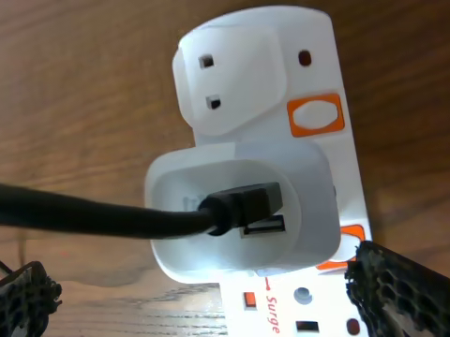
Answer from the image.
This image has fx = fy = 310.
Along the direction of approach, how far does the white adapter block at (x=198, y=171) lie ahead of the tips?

roughly 2.3 centimeters

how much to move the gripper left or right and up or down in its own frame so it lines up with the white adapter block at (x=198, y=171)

right: 0.3 centimeters, up: 2.6 centimeters

